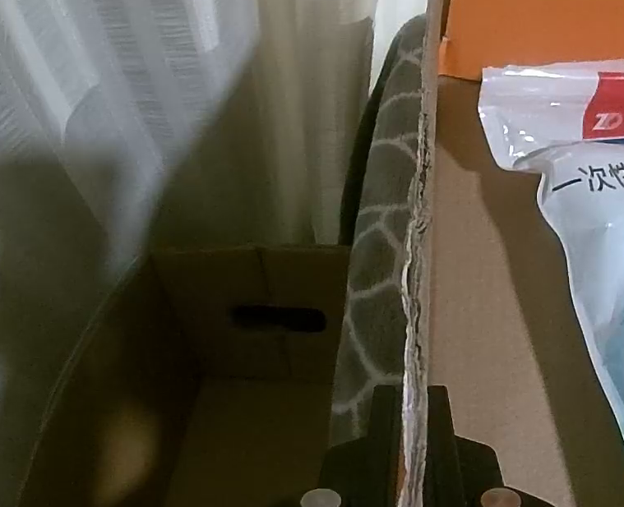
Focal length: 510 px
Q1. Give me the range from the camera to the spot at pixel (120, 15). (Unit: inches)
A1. Approximately 8.8 in.

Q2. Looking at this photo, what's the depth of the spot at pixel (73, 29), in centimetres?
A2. Approximately 20.0 cm.

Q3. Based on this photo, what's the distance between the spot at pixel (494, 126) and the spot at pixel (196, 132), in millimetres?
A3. Approximately 183 mm.

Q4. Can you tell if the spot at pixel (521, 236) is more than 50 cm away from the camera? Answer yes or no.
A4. No.

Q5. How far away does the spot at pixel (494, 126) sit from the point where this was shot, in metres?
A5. Approximately 0.208 m.

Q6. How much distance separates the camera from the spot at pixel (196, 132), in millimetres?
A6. Approximately 307 mm.

